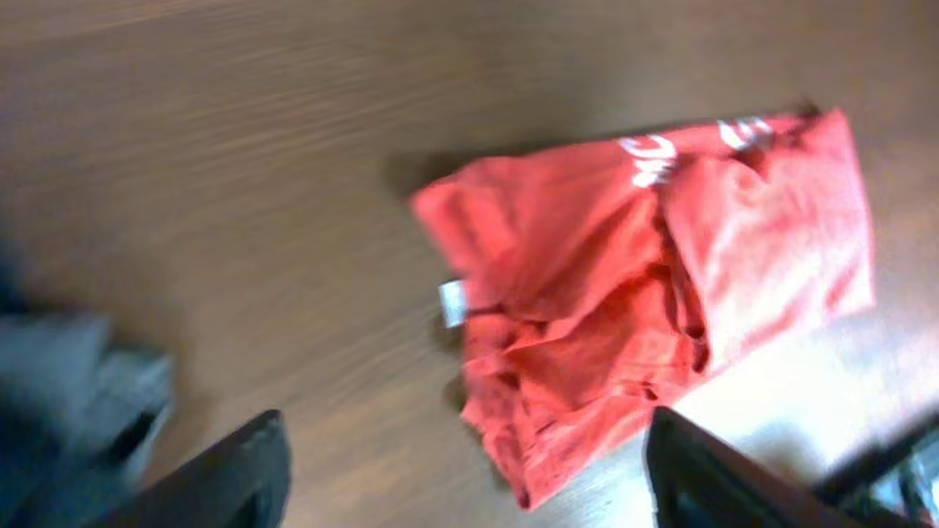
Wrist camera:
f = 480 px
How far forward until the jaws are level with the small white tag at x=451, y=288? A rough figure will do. 24 centimeters.
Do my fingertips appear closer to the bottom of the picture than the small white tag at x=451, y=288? Yes.
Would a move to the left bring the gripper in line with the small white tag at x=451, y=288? Yes.
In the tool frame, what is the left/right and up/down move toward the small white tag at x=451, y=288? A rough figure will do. Left: 2 centimeters / down: 10 centimeters.
